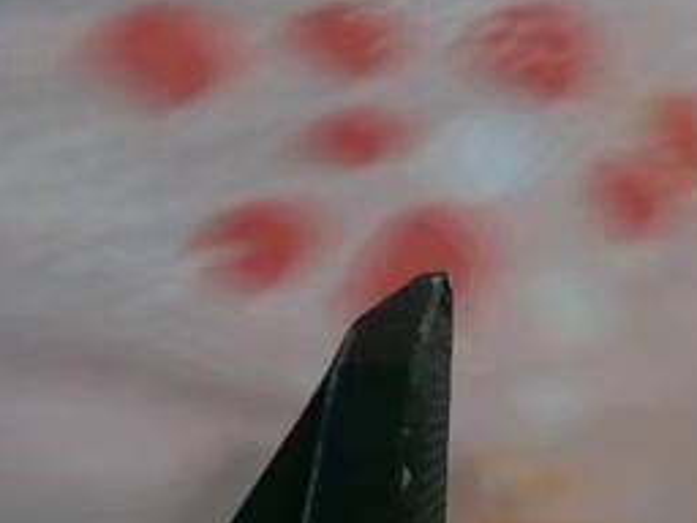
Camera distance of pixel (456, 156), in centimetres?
23.4 cm

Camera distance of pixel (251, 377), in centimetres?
19.7 cm

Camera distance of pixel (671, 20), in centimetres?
30.0 cm

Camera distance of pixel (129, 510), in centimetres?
18.0 cm

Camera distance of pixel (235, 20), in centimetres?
25.1 cm

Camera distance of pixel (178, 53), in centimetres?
24.2 cm

